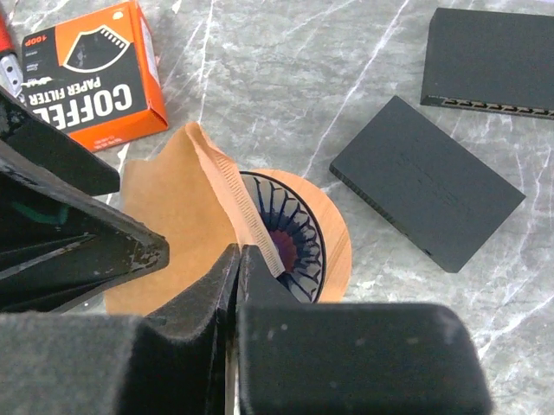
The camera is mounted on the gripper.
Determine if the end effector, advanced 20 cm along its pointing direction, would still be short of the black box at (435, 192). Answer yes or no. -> No.
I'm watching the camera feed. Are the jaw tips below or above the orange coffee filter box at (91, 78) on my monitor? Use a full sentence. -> In the picture, the jaw tips are below the orange coffee filter box at (91, 78).
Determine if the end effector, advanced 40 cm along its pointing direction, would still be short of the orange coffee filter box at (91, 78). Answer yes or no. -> No.
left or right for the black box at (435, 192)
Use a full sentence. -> To grasp the black box at (435, 192), the jaws have to slide right.
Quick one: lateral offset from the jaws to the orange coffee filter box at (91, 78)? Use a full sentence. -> The side-to-side move that centers the gripper on the orange coffee filter box at (91, 78) is 17.2 cm to the left.
